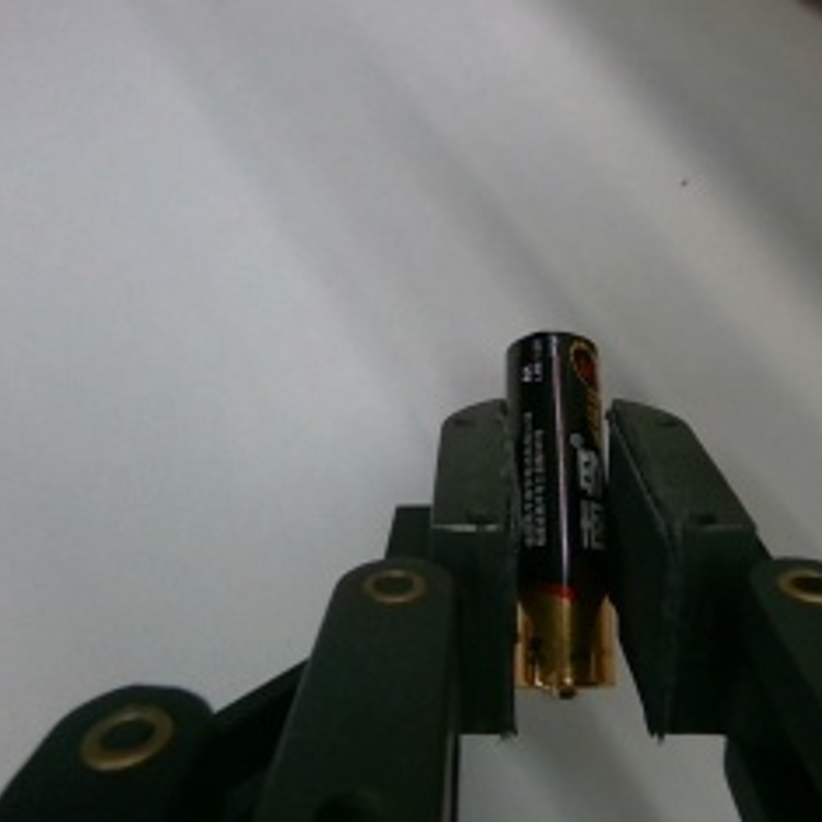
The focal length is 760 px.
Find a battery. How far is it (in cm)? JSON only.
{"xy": [554, 424], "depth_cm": 9.7}
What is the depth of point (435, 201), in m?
0.146
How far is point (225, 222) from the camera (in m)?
0.140
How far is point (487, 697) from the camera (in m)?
0.077
